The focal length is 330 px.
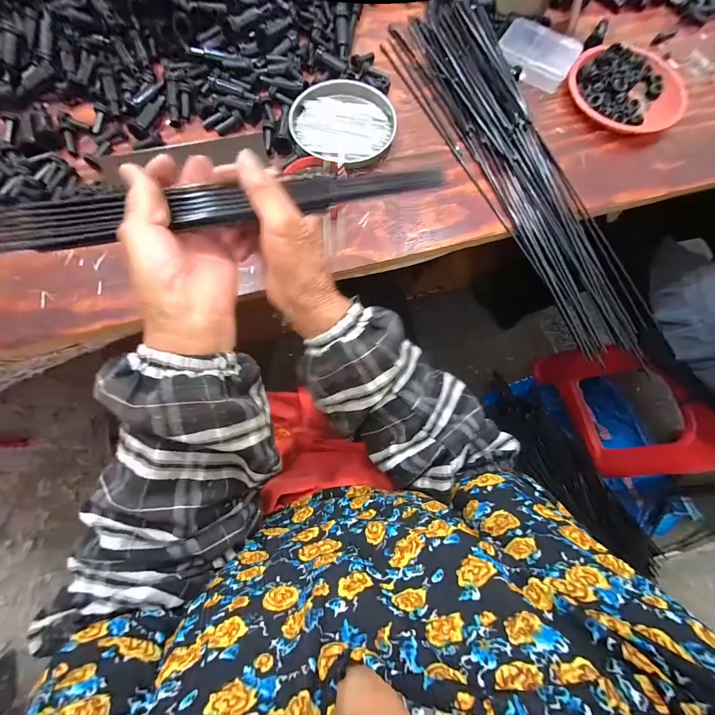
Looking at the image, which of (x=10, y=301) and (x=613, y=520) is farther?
(x=613, y=520)

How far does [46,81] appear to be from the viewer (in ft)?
1.418

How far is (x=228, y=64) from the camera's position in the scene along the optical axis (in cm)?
43.7

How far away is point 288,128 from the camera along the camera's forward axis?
417mm

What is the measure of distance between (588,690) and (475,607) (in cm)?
5.0

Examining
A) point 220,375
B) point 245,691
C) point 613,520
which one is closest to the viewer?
point 245,691

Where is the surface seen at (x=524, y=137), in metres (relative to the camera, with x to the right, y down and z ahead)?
(0.214, -0.283, 0.421)

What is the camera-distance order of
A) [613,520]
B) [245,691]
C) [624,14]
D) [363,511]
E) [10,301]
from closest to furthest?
[245,691]
[363,511]
[10,301]
[624,14]
[613,520]

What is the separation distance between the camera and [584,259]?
15.53 inches

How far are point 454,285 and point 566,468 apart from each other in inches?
29.09

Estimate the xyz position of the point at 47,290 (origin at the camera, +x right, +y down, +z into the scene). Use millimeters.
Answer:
(-351, -75, 371)

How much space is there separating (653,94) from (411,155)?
1.202 ft

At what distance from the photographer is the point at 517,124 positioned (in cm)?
42.4

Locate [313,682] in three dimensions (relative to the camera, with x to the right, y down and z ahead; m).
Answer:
(-0.021, 0.152, 0.153)

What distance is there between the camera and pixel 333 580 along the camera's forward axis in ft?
0.654

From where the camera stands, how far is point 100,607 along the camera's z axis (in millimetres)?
191

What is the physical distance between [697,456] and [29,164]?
1.258m

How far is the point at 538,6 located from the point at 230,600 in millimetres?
813

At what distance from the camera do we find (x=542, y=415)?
1007 millimetres

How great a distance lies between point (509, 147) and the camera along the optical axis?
42.2 centimetres

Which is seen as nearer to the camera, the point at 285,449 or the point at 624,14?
the point at 285,449

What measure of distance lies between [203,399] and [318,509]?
159 millimetres
